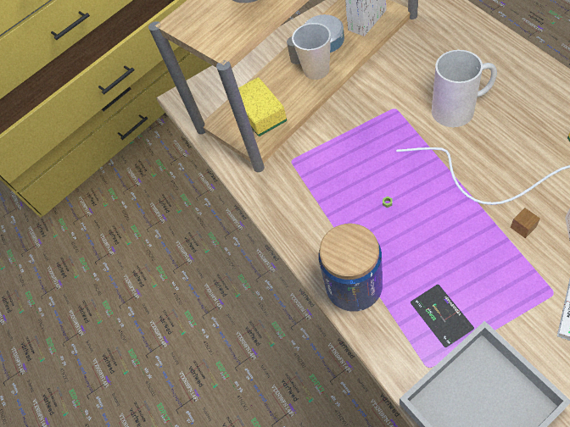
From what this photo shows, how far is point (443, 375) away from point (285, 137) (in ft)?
1.65

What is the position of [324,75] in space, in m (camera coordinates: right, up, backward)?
(0.077, 0.269, -1.084)

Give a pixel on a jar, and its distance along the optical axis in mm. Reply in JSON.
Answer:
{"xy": [351, 267], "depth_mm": 744}

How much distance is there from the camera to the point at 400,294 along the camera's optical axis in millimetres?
848

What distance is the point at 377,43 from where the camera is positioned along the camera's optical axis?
111.2cm

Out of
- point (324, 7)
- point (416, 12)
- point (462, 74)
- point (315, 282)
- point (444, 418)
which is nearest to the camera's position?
point (444, 418)

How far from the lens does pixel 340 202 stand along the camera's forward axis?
0.95 m

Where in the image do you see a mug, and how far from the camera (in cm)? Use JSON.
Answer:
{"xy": [458, 95], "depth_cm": 92.4}

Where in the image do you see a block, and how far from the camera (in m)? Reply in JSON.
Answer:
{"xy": [525, 223], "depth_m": 0.844}

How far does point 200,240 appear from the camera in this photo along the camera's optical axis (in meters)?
1.79

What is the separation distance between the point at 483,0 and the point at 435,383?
6.024 feet

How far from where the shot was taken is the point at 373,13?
1.12 m

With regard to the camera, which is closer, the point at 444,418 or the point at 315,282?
the point at 444,418

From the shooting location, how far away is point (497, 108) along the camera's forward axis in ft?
3.29

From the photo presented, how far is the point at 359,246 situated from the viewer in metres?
0.76

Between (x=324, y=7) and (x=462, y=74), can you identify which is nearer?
(x=462, y=74)

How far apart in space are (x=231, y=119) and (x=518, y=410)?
0.69 m

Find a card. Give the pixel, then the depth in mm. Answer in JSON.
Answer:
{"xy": [442, 315], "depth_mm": 819}

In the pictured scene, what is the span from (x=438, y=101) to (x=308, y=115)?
0.24 m

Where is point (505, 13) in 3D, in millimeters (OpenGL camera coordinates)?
(844, 764, -2090)

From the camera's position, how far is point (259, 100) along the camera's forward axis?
1028 millimetres
